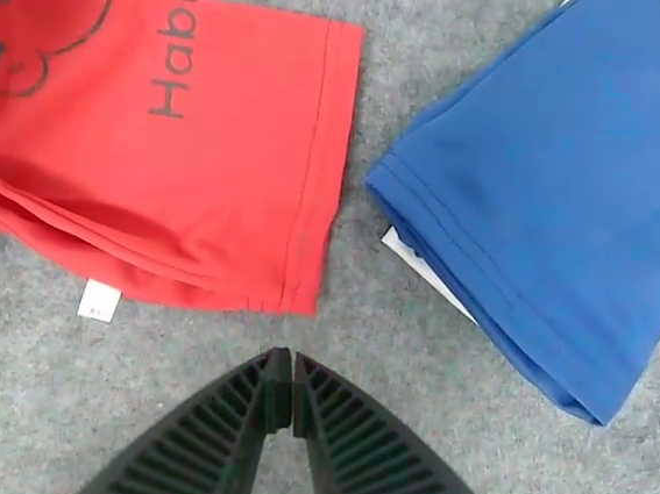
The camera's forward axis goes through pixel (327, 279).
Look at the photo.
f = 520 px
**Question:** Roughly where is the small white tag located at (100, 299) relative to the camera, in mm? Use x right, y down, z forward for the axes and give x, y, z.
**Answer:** (-105, 9, 247)

